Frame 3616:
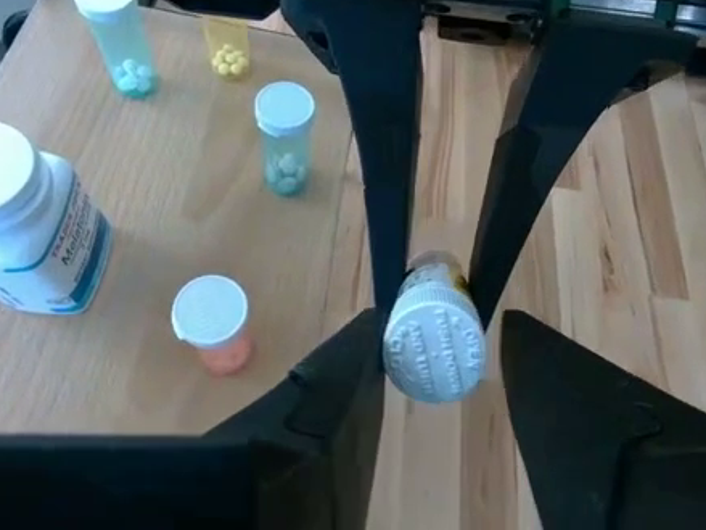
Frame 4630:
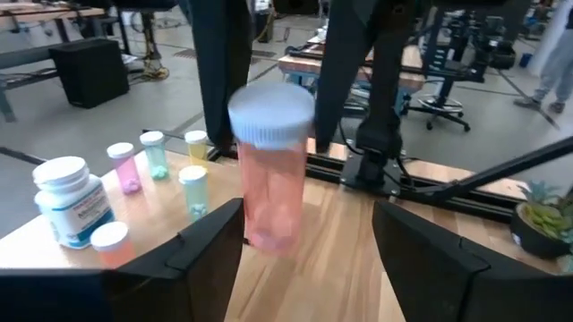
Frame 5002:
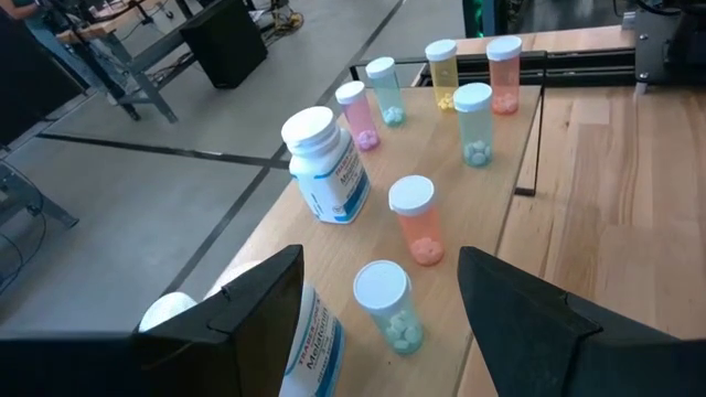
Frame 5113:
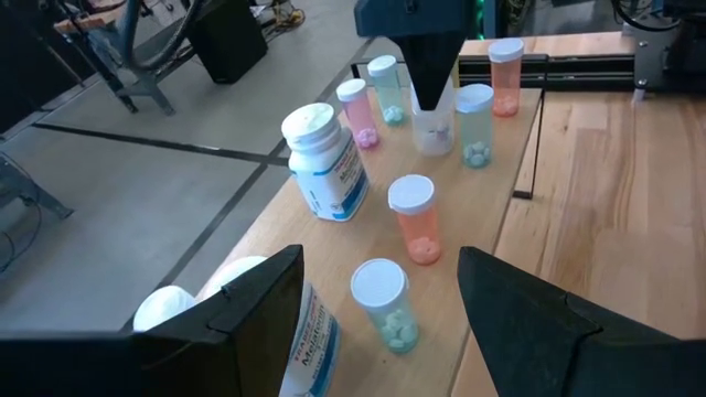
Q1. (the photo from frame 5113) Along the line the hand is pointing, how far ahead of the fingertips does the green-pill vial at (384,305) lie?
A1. ~4.1 cm

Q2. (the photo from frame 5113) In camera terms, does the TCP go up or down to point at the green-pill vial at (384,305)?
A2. down

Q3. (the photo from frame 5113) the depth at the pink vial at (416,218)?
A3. ~20.6 cm

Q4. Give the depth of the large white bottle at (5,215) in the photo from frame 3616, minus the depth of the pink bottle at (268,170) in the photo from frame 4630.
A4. 7.0 cm

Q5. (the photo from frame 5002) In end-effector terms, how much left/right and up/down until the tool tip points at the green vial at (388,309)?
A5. 0.5 cm to the right, 4.8 cm down

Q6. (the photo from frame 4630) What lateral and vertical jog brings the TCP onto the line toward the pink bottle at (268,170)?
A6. 1.7 cm to the left, 1.7 cm up

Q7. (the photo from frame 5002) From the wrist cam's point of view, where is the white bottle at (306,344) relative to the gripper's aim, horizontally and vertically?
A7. 3.4 cm to the left, 6.9 cm down

